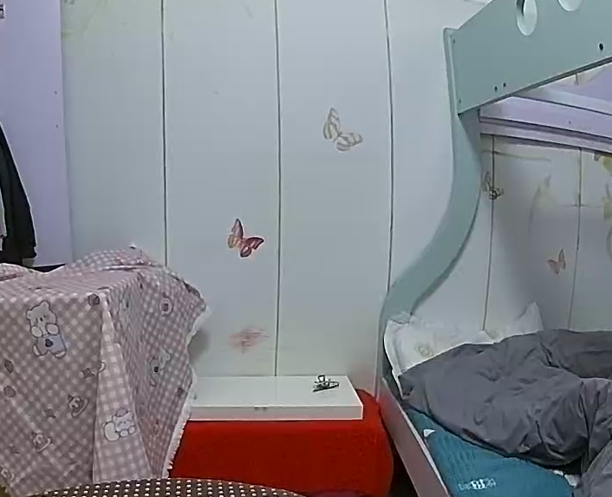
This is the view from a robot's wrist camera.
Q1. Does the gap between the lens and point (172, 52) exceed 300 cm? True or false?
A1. false

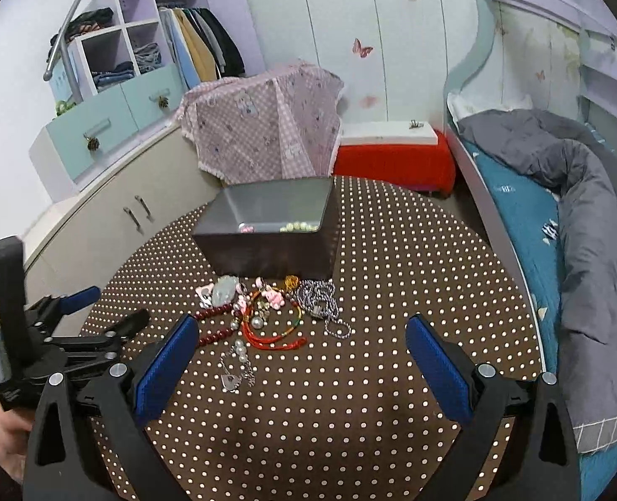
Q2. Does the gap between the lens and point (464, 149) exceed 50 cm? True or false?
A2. true

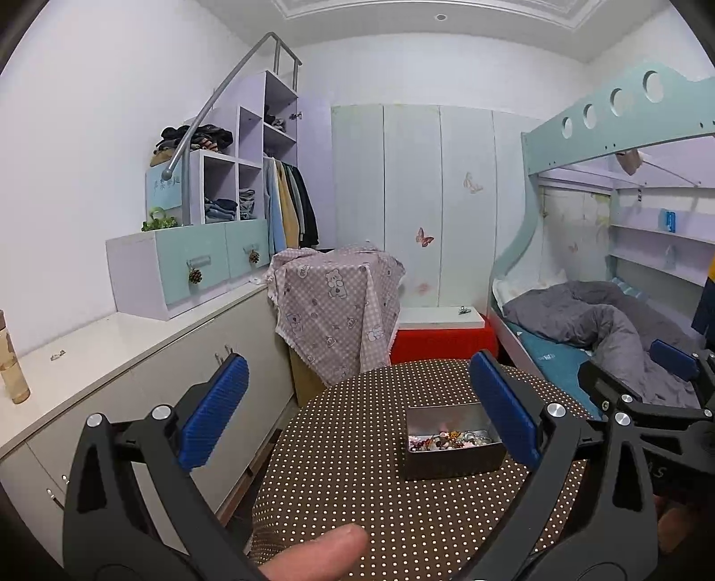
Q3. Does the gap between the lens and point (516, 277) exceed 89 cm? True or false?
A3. true

